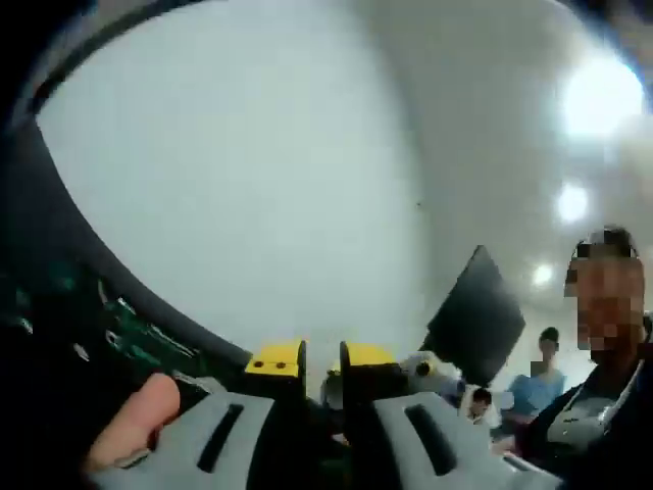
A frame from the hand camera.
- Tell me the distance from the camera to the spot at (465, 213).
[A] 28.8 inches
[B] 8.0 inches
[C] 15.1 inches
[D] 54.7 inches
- D
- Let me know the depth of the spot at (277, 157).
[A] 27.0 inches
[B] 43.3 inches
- A
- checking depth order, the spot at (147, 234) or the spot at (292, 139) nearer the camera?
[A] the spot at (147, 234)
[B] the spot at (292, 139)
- A
